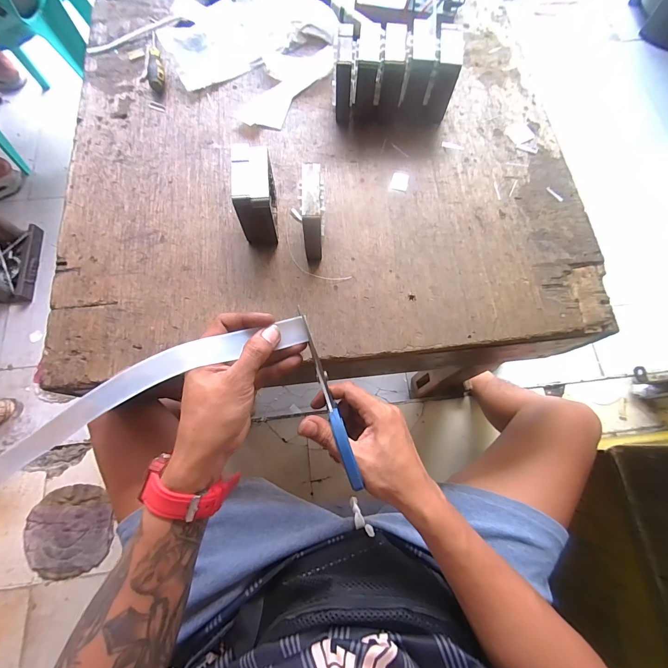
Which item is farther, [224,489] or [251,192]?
[251,192]

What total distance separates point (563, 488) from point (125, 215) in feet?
2.176

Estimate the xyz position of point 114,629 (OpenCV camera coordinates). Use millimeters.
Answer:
(-169, 227, 257)

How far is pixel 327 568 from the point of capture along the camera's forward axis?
14.82 inches

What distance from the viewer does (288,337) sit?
31.9 centimetres

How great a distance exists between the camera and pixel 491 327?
376mm

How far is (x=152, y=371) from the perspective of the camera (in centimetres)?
29.9

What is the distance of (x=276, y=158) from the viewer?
1.451 ft

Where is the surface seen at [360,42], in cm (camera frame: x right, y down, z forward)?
(3.2, -34.8, 40.4)

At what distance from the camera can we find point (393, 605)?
1.071 feet

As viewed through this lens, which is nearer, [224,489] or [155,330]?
[224,489]

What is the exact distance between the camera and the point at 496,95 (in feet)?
1.595

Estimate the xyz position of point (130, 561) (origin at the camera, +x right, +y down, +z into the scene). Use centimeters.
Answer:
(-16.1, 18.1, 26.6)

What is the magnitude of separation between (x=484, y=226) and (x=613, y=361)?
1.347m

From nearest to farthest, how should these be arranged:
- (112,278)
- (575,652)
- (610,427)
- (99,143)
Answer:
1. (575,652)
2. (112,278)
3. (99,143)
4. (610,427)

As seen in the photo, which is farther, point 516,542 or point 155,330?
point 516,542

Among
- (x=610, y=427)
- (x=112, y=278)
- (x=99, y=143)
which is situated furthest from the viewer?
(x=610, y=427)

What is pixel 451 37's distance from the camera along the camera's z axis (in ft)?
1.344

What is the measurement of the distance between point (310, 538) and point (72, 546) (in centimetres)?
68.1

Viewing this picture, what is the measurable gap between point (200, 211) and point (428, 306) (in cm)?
30.0

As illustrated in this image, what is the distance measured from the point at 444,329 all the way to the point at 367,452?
0.161 meters

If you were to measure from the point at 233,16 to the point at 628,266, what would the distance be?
1816 mm

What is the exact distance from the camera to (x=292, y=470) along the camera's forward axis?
78.1 centimetres
